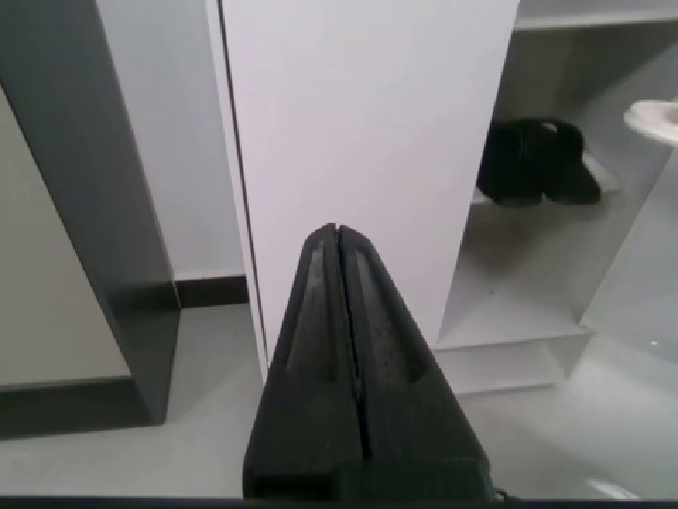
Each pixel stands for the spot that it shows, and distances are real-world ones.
How far is the spot at (437, 330) located from the spot at (295, 142)?
I'd say 36.5 cm.
depth of the spot at (223, 105)
Roughly 43.1 cm from the viewpoint.
please estimate depth for the spot at (295, 142)
About 47.1 cm from the camera.
